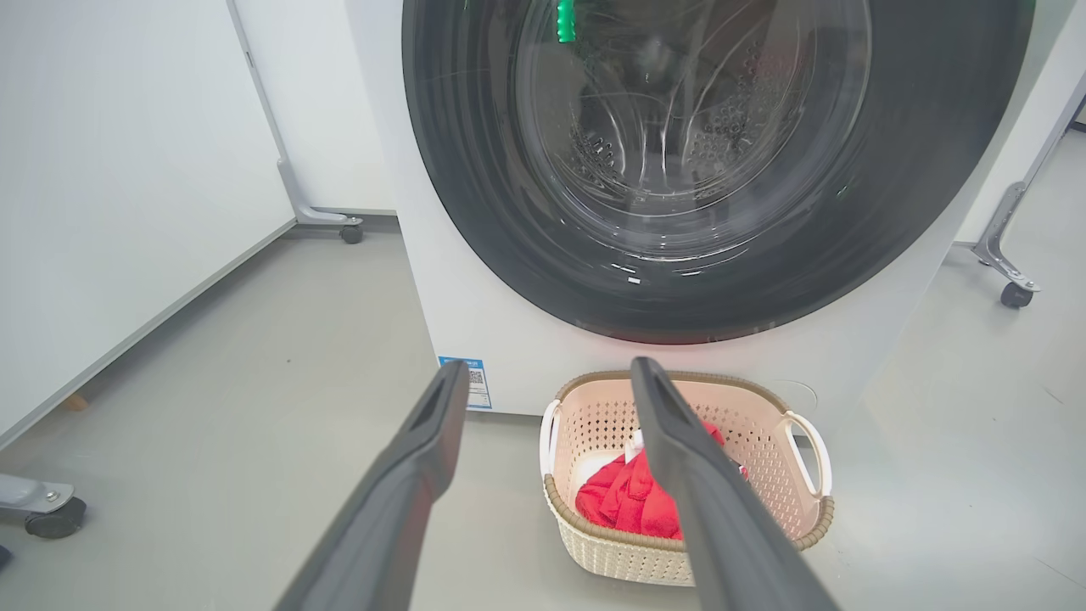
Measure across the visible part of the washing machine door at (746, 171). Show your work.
Physical size ≈ 42.1 cm
Endpoints: (427, 171), (971, 171)
Size in pixels = 971 - 427 = 544 px
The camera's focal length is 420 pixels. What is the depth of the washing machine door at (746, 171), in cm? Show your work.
Depth = focal length * physical size / size in pixels = 420 * 42.1 / 544 = 32.5 cm
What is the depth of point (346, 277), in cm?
95.5
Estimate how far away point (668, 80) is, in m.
0.366
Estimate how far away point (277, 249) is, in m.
1.052
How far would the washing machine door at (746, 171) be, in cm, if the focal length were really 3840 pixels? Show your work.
Depth = focal length * physical size / size in pixels = 3840 * 42.1 / 544 = 297.2 cm
